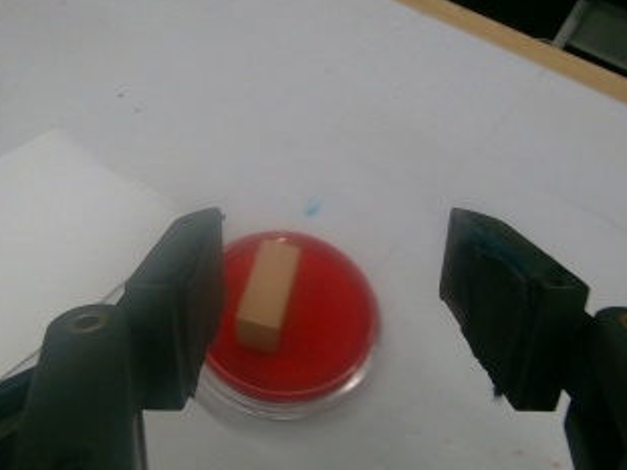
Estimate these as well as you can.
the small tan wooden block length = 0.04 metres
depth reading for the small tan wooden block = 0.15 metres
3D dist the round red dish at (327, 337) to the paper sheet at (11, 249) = 0.14 metres
